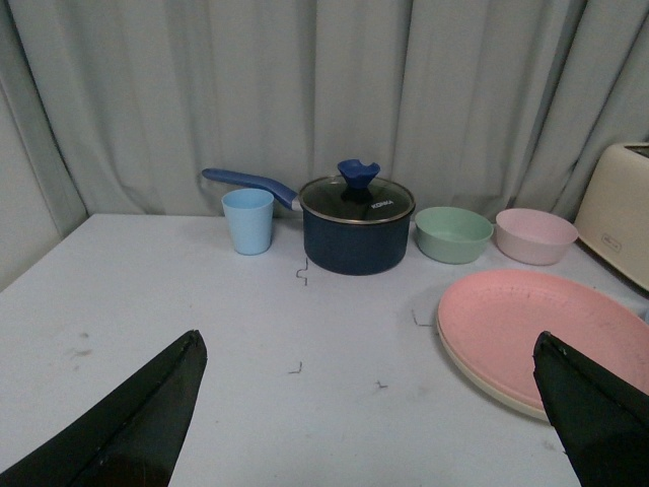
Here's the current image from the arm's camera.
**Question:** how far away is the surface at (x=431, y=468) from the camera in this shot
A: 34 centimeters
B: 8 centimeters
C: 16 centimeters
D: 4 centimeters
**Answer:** A

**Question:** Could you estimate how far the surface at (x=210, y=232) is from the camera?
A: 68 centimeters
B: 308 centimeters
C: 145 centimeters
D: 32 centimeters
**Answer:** A

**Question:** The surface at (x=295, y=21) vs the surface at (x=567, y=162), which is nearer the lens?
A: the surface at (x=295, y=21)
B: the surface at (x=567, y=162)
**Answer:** A

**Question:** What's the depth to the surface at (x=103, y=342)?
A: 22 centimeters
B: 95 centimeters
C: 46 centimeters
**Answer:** C

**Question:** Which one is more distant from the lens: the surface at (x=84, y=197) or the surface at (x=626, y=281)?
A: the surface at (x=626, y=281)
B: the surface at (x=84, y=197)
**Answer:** B

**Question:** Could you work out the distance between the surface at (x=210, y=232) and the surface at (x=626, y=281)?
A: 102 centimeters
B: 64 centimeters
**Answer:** B

